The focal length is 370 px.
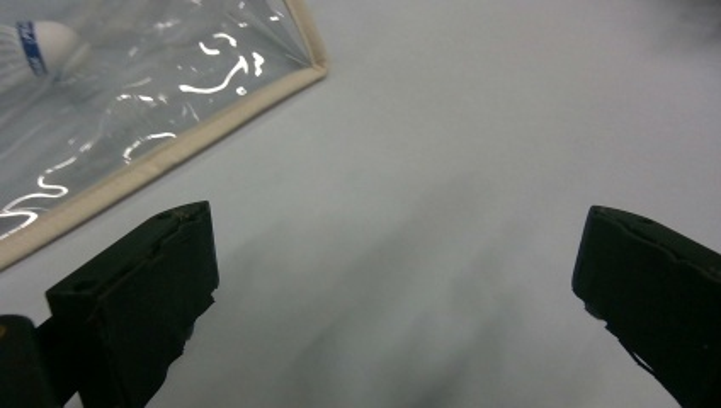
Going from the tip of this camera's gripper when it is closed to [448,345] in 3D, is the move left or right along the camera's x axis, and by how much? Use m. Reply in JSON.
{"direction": "right", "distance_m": 0.021}

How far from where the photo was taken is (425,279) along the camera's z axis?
145 millimetres

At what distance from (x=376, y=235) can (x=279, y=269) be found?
0.138ft

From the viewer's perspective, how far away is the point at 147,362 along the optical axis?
66 millimetres

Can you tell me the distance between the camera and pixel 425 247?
15.4 cm

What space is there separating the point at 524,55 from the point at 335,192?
0.17 meters

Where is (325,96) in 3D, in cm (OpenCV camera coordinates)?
(-2.0, -6.1, 20.8)

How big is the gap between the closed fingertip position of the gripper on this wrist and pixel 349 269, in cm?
4.4

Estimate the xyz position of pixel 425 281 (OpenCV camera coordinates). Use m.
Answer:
(0.026, 0.030, 0.145)

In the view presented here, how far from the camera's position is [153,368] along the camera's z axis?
6.7 centimetres

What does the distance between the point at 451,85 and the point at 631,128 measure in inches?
4.13

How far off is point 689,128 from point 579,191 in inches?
3.88

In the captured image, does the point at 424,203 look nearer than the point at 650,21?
Yes

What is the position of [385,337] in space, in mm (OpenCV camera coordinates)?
(9, 47, 131)

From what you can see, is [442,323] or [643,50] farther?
[643,50]

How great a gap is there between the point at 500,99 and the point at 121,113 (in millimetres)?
204

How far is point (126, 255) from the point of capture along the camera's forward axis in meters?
0.07

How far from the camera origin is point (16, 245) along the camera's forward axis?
135 mm

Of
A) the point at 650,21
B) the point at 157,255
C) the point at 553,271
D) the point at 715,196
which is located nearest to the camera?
the point at 157,255

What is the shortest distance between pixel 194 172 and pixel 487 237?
0.13m

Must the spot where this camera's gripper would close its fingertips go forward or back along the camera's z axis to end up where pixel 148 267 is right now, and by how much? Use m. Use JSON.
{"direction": "back", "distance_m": 0.045}

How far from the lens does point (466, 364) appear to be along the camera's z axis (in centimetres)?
12.8

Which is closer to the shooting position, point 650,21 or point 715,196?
point 715,196

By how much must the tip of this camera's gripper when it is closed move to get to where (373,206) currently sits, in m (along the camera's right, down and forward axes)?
(-0.004, -0.001, 0.053)

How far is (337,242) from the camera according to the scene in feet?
0.50

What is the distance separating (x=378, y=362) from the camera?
0.413ft

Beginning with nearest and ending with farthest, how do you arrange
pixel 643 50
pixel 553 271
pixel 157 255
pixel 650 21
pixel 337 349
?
pixel 157 255 < pixel 337 349 < pixel 553 271 < pixel 643 50 < pixel 650 21
